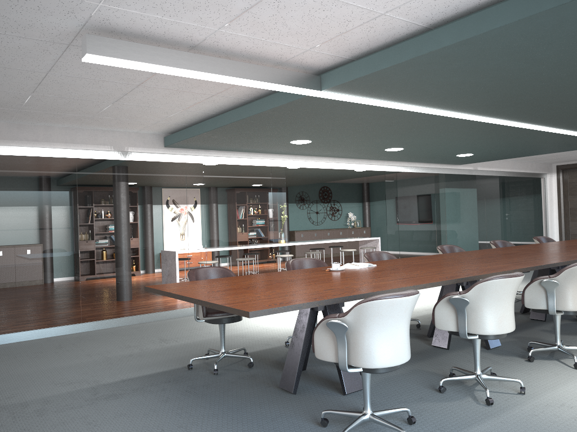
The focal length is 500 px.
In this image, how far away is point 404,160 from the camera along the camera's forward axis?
26.8ft

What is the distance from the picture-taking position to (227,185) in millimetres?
6488

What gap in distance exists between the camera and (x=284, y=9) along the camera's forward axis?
8.30 feet

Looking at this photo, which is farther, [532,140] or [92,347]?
[532,140]

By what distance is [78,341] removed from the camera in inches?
195

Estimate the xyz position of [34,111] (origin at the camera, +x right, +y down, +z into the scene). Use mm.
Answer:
(-2303, -948, 4533)

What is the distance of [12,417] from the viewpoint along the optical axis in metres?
2.99

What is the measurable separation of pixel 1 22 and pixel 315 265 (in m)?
3.11

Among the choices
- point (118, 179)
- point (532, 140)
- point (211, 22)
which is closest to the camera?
point (211, 22)

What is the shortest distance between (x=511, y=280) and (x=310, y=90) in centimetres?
179

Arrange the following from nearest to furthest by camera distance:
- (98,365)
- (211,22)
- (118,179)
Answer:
(211,22) → (98,365) → (118,179)

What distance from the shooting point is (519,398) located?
3.01 m

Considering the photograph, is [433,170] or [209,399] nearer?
[209,399]

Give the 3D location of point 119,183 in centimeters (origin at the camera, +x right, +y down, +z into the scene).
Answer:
(-192, -37, 566)

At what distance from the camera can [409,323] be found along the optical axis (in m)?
2.51

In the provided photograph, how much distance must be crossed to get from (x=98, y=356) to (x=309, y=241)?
5957 mm

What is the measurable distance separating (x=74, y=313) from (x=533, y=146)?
626 centimetres

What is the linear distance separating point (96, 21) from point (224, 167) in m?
3.90

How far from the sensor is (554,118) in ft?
16.2

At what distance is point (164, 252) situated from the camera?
19.5ft

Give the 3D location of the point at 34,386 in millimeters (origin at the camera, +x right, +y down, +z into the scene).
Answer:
(-1812, 1221, 3568)

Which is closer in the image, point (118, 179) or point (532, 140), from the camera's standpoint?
point (118, 179)

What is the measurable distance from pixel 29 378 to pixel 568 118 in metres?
5.35
